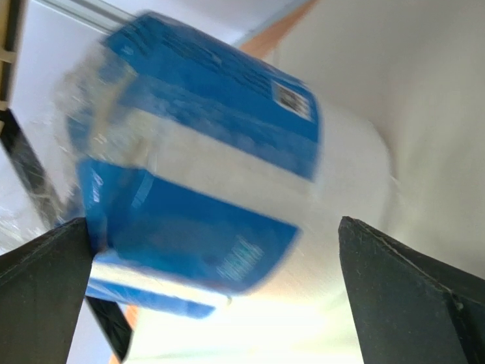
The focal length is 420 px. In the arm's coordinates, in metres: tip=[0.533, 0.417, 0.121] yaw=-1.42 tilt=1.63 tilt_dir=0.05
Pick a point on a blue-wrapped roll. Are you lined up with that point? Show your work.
Blue-wrapped roll: pixel (195, 193)
Where the gripper would land if lowered vertically: (213, 230)
Gap right in the image ≈ 0.016 m (measured in the arm's xy plane; from this camera angle, the point appears left of the landing spot)
Gap up in the image ≈ -0.002 m
Image right, in the arm's axes = (cos(yaw), sin(yaw)) = (cos(-1.42), sin(-1.42)) = (0.150, -0.989)
Image up, in the arm's axes = (-sin(yaw), cos(yaw)) = (0.989, 0.150)
Move = gap right * image right + gap up * image up = 0.016 * (0.150, -0.989) + (-0.002) * (0.989, 0.150) = (0.000, -0.016) m
Target = tip + move = (0.533, 0.417) + (0.000, -0.016) = (0.533, 0.401) m
Length of the move = sqrt(0.000^2 + (-0.016)^2) = 0.016 m
Lined up (within 0.02 m)? 0.016 < 0.02, so yes
